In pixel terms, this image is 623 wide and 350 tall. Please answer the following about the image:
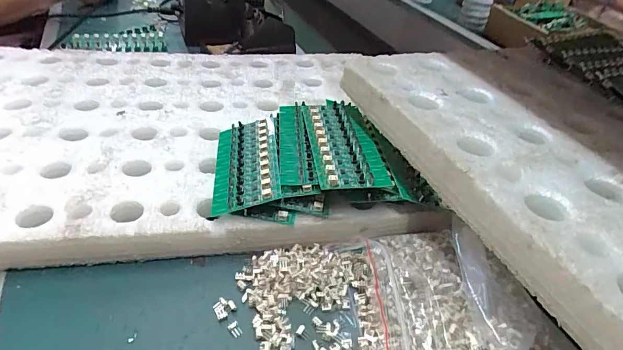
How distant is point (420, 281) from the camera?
0.333 m

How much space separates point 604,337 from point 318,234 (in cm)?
21.4

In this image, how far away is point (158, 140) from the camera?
1.403ft

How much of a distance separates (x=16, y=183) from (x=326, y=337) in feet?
0.984

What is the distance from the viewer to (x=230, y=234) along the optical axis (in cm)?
34.2

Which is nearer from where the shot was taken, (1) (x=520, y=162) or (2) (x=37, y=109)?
(1) (x=520, y=162)

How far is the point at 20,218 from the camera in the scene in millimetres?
324

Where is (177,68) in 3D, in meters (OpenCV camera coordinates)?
(-0.191, -0.151, 0.568)

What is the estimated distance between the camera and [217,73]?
0.574m

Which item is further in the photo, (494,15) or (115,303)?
(494,15)

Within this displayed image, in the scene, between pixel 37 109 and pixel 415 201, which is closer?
pixel 415 201

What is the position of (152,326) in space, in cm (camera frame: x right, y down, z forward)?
(-11.8, 11.2, 29.7)

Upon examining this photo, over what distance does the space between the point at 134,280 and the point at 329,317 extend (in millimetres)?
163

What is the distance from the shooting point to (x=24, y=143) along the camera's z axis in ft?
1.289

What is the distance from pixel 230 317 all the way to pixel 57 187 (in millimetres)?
197

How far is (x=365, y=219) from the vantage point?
36.8cm

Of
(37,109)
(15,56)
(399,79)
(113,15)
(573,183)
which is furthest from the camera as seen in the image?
(113,15)

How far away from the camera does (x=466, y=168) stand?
0.286 meters

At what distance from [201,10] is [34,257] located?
58.2cm

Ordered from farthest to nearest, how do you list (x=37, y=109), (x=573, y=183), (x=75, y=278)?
(x=37, y=109) > (x=75, y=278) > (x=573, y=183)

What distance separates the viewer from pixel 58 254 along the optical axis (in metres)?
0.318

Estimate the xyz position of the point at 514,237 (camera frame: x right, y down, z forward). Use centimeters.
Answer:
(12.8, 4.0, 25.2)

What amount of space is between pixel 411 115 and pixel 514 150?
0.085m
